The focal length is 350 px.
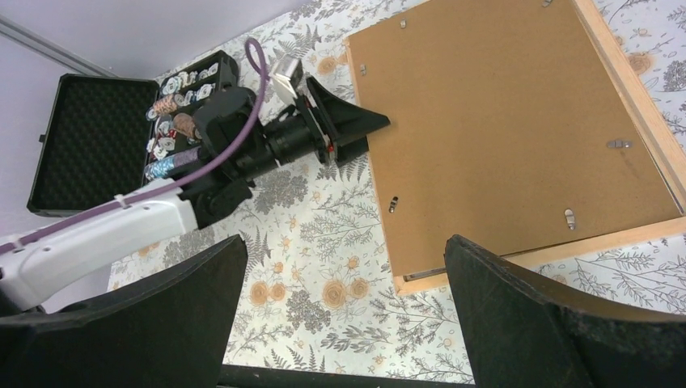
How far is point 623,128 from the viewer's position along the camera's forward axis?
15.65 inches

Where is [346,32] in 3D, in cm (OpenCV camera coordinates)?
(0.0, -30.9, 65.1)

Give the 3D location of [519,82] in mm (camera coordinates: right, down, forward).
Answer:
(234, -156, 468)

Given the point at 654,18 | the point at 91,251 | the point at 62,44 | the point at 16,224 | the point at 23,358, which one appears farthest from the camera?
the point at 62,44

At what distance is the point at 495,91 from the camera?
47.9 centimetres

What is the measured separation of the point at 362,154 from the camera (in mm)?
567

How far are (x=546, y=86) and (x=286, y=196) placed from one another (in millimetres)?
425

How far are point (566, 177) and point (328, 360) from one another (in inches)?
15.59

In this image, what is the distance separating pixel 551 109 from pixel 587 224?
5.94 inches

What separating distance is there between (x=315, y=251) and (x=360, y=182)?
132 mm

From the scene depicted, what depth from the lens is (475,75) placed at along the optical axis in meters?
0.50

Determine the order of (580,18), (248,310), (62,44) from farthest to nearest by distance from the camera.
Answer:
(62,44) → (248,310) → (580,18)

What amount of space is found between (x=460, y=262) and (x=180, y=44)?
937 millimetres

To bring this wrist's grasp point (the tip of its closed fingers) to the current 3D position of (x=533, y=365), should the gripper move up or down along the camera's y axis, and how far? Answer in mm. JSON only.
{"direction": "down", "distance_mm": 19}

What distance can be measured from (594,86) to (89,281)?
3.387 ft

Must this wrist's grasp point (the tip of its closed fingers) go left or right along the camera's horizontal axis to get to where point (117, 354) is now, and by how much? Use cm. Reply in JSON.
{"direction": "left", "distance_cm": 4.3}

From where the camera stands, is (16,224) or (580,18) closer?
(580,18)

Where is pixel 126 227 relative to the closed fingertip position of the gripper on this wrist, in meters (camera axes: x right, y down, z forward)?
(-0.233, 0.013, 0.220)

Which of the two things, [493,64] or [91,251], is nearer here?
[91,251]

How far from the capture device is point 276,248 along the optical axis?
23.56 inches

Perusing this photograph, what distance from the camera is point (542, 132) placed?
0.44 m

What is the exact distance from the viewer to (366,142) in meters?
0.54

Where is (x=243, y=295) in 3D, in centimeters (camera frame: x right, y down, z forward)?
(-17.8, 16.9, 60.6)

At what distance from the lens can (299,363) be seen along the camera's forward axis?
1.706 ft

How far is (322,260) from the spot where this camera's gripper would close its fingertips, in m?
0.41

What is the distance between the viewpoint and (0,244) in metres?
0.33

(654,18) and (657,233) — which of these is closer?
(657,233)
